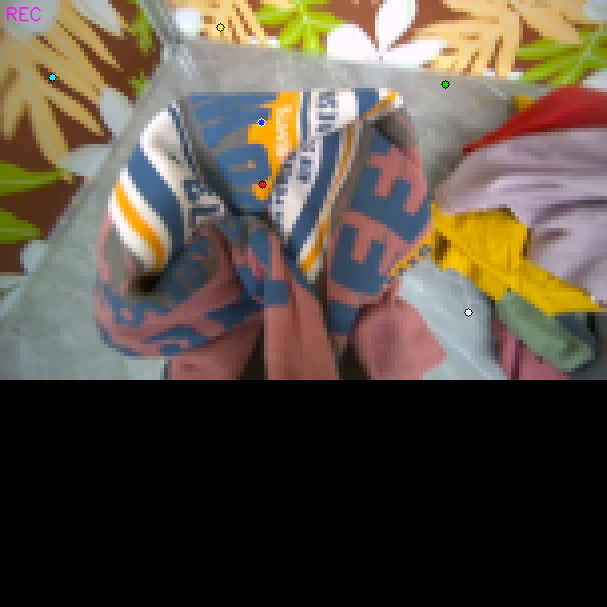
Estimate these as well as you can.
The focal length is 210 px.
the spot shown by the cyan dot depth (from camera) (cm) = 31.2
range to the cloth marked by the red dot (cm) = 8.2
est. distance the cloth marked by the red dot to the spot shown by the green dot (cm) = 47.3
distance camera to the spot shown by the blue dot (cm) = 7.4
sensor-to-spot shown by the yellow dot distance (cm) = 47.3
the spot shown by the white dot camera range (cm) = 26.1
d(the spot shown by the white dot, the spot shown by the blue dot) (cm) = 33.1
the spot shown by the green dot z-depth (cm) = 40.7
